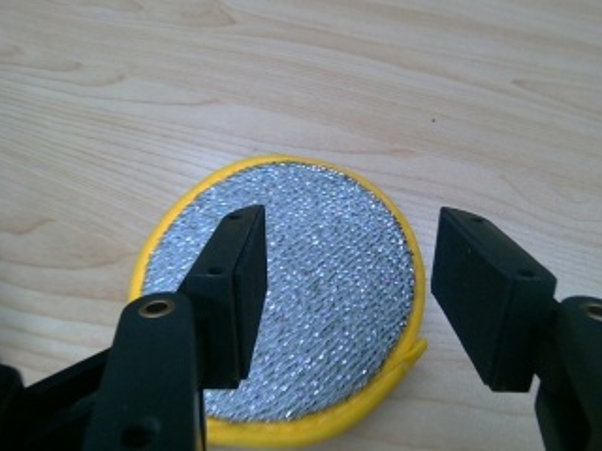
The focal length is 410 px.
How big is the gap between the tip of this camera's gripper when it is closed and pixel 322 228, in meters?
0.050

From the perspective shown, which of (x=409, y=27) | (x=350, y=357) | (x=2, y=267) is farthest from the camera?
(x=409, y=27)

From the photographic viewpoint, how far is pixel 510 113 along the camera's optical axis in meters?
0.209

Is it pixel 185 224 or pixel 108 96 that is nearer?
pixel 185 224

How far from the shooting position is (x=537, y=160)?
0.196m

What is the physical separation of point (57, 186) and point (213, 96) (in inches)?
3.80

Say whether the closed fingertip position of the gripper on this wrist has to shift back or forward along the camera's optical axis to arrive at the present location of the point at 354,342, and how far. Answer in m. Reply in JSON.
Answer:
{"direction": "forward", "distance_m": 0.032}

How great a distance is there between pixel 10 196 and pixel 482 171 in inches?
9.65

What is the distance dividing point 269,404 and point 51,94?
227mm

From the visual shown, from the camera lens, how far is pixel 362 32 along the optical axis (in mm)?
244

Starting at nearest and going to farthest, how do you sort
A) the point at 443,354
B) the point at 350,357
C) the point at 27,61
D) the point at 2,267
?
1. the point at 350,357
2. the point at 443,354
3. the point at 2,267
4. the point at 27,61

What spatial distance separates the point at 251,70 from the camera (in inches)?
9.49

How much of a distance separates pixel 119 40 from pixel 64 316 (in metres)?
0.177

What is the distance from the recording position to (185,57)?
0.251 metres

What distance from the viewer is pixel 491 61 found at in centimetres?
22.4

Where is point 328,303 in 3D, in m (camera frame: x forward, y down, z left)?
(0.150, 0.029, -0.010)

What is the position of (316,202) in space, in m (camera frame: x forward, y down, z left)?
(0.167, -0.010, -0.007)

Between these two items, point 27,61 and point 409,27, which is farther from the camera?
point 27,61

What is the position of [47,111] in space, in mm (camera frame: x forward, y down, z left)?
(245, -67, 148)

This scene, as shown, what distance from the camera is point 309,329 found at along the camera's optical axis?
5.76 inches

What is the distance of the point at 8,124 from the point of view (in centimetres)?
24.4

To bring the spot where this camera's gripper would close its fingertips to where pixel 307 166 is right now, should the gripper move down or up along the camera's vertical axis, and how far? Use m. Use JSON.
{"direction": "up", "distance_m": 0.032}

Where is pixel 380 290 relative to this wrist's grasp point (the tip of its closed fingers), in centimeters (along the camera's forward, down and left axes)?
(3.9, 1.8, -1.6)

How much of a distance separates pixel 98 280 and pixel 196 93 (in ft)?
0.382

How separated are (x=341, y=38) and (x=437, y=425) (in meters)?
0.211

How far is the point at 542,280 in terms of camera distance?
69mm

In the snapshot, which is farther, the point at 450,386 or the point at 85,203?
the point at 85,203
